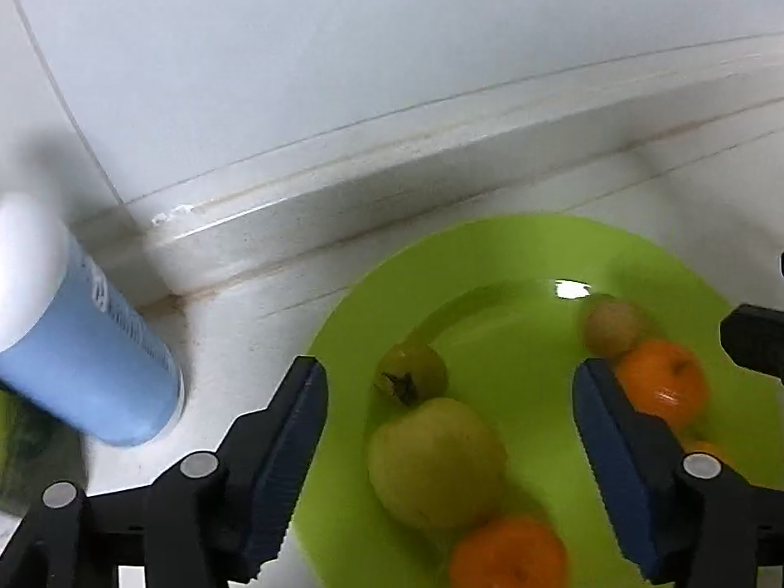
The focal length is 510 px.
Of the two objects, the green-yellow fruit at pixel [435, 462] and the small green fruit at pixel [412, 371], the one that is longer in reality is the green-yellow fruit.
The vertical direction in the picture that takes the green plate at pixel [481, 289] to the green-yellow fruit at pixel [435, 462] is down.
the depth move for the green plate at pixel [481, 289] to reach the green-yellow fruit at pixel [435, 462], relative to the camera, is closer
the on-screen vertical direction for getting the green-yellow fruit at pixel [435, 462] to the small green fruit at pixel [412, 371] is up
